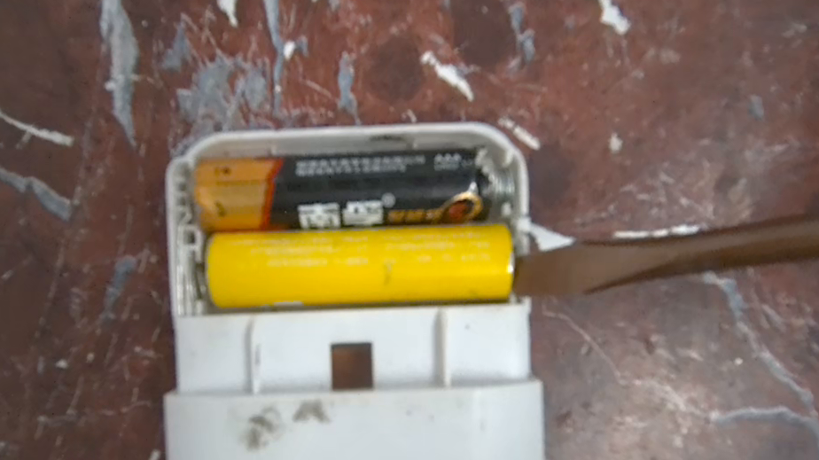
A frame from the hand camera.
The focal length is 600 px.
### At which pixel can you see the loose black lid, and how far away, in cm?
Not in the image.

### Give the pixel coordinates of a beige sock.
Can't see any beige sock.

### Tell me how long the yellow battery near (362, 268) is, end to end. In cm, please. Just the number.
4.3

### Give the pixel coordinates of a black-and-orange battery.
(342, 192)

